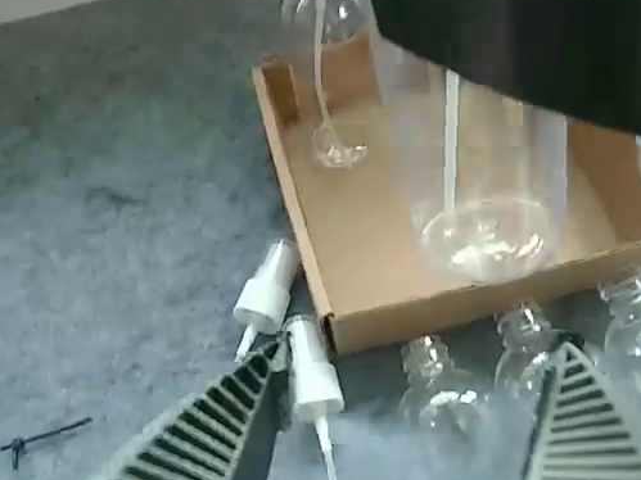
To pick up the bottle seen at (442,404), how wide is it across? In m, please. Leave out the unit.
0.049

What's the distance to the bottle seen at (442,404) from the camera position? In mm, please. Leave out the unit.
222

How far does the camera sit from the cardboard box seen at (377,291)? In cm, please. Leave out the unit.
27.4

